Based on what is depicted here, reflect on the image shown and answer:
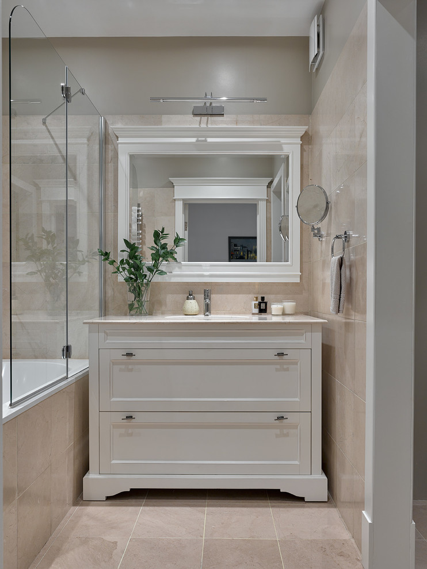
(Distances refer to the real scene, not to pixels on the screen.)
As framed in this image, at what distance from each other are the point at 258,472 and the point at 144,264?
139 centimetres

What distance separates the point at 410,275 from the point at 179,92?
1964mm

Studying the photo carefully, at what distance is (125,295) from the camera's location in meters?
2.78

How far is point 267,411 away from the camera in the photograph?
2.17 meters

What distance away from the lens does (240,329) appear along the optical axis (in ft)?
7.18

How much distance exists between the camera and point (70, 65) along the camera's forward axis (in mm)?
2768

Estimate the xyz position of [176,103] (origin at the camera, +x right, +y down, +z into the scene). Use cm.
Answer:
(-24, -119, 276)

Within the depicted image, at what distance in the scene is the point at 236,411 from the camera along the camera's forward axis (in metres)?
2.17

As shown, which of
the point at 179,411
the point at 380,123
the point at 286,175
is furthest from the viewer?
the point at 286,175

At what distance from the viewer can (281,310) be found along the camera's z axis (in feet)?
8.67

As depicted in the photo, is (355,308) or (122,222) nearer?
(355,308)

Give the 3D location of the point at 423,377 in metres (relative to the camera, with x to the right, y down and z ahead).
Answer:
(1.05, 0.46, 2.10)

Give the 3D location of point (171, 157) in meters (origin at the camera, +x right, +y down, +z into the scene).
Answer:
(-0.27, -0.84, 2.77)

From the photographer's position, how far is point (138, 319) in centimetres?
230

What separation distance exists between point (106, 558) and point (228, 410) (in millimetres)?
832

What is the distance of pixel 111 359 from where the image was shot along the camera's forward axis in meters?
2.20

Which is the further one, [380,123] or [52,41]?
[52,41]

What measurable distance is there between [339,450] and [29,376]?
1.47m

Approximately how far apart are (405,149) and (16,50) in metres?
1.53

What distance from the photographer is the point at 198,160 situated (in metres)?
2.76

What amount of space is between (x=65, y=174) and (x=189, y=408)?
4.47 feet

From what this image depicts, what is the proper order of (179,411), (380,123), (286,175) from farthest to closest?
1. (286,175)
2. (179,411)
3. (380,123)

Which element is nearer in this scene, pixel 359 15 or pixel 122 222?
pixel 359 15
